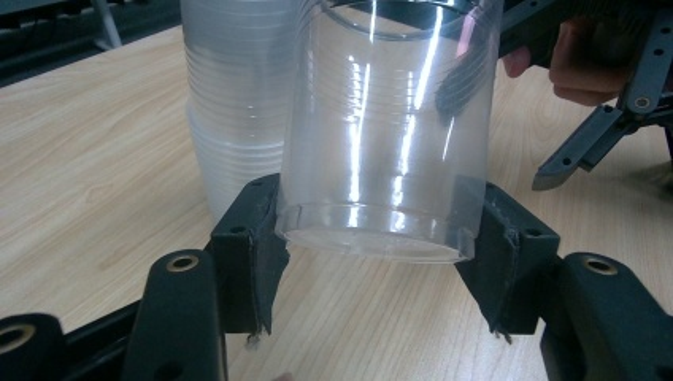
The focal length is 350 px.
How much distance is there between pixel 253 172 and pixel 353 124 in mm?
107

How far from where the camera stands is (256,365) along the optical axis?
18.2 cm

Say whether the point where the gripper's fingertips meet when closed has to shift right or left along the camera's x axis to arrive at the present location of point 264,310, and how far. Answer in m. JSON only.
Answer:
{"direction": "left", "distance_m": 0.027}

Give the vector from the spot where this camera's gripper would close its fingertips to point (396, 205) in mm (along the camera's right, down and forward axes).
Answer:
(4, -4, -36)

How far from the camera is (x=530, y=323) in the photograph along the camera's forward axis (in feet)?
0.262

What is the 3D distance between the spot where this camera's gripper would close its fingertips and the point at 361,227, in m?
0.038

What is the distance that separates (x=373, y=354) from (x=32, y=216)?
24.4 centimetres

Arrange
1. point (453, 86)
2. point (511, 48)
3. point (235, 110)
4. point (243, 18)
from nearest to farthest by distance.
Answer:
point (453, 86) < point (243, 18) < point (235, 110) < point (511, 48)

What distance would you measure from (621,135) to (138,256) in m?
0.268

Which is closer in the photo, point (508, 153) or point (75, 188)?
point (75, 188)

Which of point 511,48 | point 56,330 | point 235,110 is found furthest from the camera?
point 511,48

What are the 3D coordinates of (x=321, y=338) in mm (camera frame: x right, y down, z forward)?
(-9, 84, 195)

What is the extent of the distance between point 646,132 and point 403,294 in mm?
379

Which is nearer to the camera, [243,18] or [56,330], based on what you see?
[56,330]

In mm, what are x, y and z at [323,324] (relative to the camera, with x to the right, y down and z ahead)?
(-8, 78, 201)

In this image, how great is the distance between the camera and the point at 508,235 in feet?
0.253

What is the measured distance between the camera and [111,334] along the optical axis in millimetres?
64

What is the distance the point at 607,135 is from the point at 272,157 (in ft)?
0.493

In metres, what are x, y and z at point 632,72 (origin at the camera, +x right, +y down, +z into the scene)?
(0.126, -0.051, 0.146)

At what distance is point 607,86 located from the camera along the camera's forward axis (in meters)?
0.204

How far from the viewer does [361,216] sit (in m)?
0.076

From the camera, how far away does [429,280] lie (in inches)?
9.01

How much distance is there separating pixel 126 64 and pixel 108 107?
0.088m

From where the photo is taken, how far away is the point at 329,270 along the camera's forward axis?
0.744 ft

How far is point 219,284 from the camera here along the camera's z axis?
0.074m

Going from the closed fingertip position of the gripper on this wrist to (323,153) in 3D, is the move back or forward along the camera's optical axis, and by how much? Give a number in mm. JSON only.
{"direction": "back", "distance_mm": 32}

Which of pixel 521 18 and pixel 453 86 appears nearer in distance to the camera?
pixel 453 86
